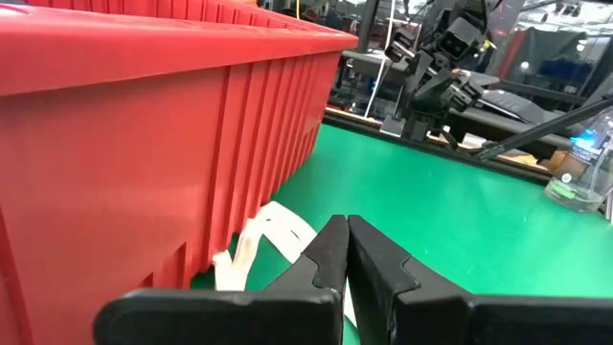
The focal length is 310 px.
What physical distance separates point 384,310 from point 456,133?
39.76 inches

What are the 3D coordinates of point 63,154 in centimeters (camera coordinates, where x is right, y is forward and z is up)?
(-7.7, 9.6, 0.7)

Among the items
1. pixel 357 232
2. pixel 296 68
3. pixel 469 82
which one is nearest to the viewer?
pixel 357 232

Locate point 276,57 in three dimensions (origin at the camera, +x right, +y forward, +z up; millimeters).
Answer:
(-22, 209, 80)

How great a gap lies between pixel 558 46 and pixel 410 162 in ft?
10.876

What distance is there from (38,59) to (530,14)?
3.832 meters

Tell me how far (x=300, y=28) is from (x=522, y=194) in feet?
1.693

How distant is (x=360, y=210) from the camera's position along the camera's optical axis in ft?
1.414

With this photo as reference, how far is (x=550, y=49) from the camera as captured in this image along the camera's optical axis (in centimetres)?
290.1

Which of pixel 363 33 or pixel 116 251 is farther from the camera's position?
pixel 363 33

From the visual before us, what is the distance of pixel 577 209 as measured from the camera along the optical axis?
569 millimetres

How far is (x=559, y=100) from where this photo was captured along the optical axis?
9.824 feet

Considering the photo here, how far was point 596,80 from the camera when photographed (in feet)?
9.321

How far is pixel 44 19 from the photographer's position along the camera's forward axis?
0.237 feet

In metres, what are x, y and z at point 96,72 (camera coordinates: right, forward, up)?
(-0.059, 0.085, 0.029)

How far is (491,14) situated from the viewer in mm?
538

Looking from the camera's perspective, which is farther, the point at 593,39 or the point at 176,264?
the point at 593,39

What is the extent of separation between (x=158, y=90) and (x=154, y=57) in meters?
0.024

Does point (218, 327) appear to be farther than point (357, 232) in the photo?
No

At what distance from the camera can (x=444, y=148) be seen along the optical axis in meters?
0.719

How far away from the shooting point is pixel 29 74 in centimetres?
7.1

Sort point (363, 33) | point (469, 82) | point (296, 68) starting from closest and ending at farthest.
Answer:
point (296, 68) → point (469, 82) → point (363, 33)

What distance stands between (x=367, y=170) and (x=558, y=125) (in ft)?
1.333
